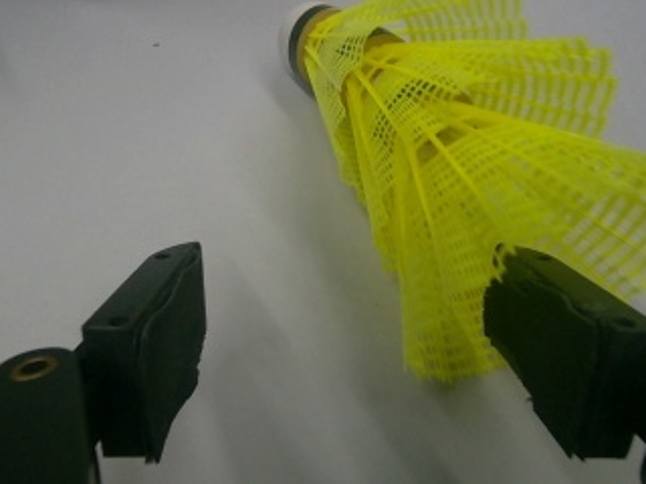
What depth does the camera see pixel column 608, row 436 at?
=> Approximately 6.8 centimeters.
Work out how far pixel column 99, row 87 is from the camera's viewpoint.
=> Approximately 16.1 centimeters.
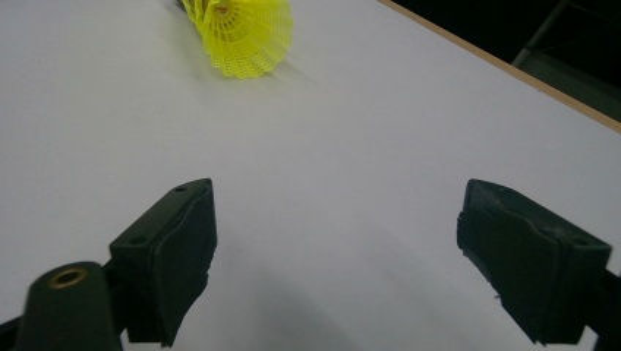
What depth does the camera see pixel column 431, row 225 at?
=> Approximately 17.4 centimeters.
Work out how far pixel column 255, row 234 is from the camera's viewpoint.
=> Approximately 14.7 centimeters.
